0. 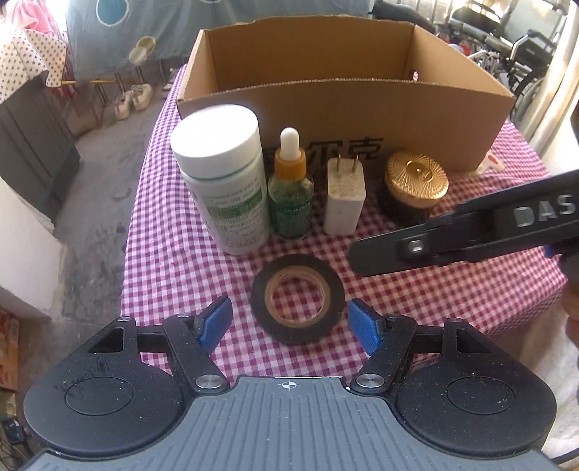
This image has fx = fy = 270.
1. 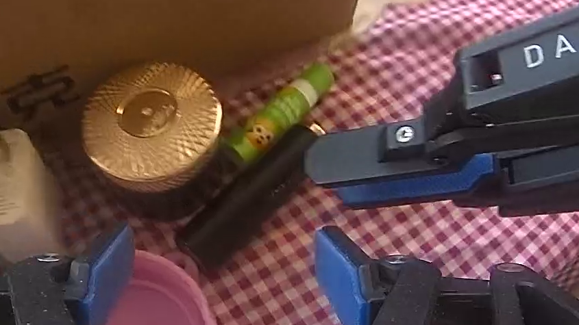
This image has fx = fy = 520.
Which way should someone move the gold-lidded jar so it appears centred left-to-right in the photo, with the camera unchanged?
right

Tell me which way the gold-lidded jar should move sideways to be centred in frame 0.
left

